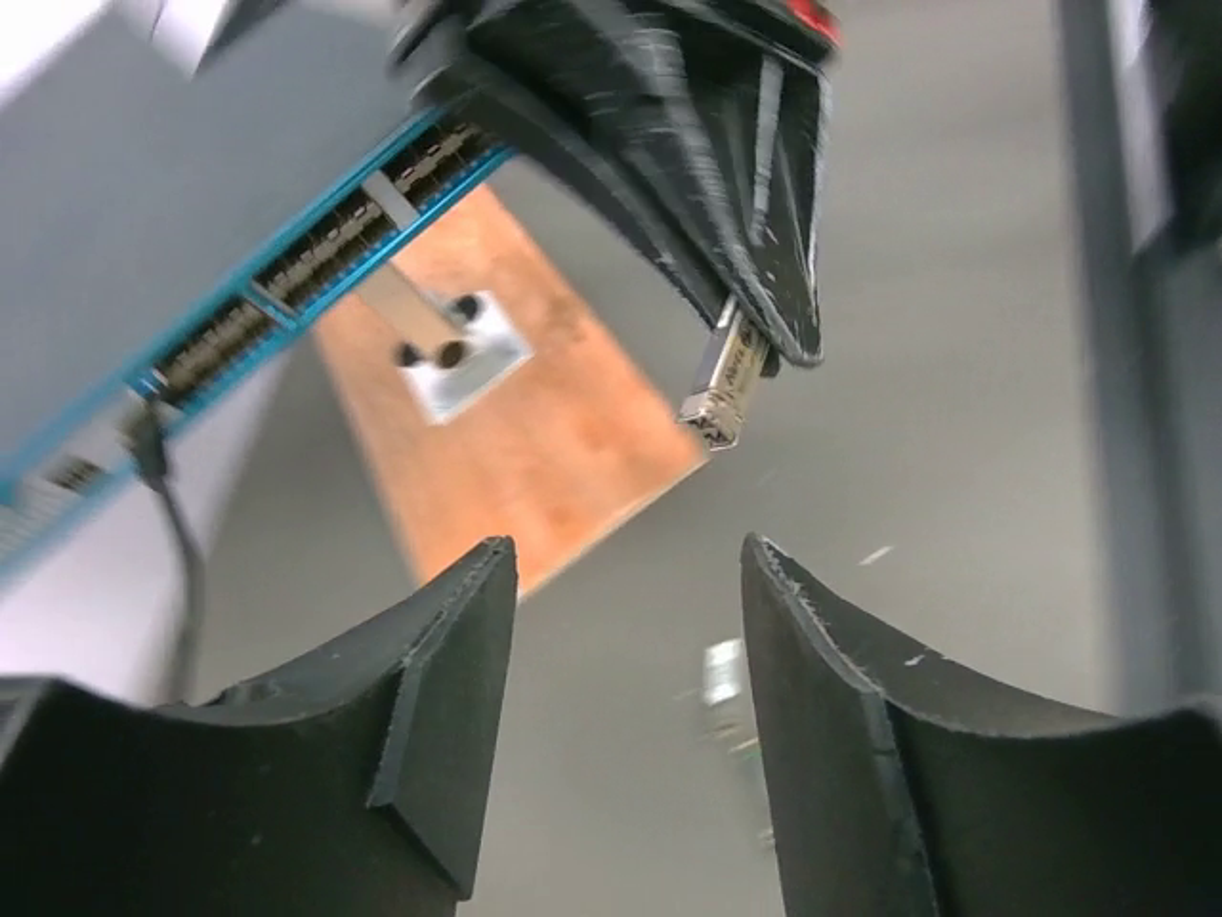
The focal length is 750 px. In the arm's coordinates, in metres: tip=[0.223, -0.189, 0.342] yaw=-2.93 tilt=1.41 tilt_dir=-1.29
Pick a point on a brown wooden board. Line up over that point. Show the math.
Brown wooden board: at (569, 447)
Going straight down, the gripper lands at: (849, 769)
Gap right in the image ≈ -0.171 m
Gap up in the image ≈ 0.230 m
Image right, in the arm's axes = (cos(yaw), sin(yaw)) = (cos(-2.93), sin(-2.93)) = (-0.978, -0.210)
Image up, in the arm's axes = (-sin(yaw), cos(yaw)) = (0.210, -0.978)
Move = gap right · image right + gap up · image up = -0.171 · (-0.978, -0.210) + 0.230 · (0.210, -0.978) = (0.216, -0.189) m
New position = tip + move = (0.223, -0.189) + (0.216, -0.189) = (0.439, -0.378) m
Length of the move = √(0.216² + (-0.189)²) = 0.287 m
Lined up before the move (within 0.02 m)? 0.287 ≥ 0.02, so no
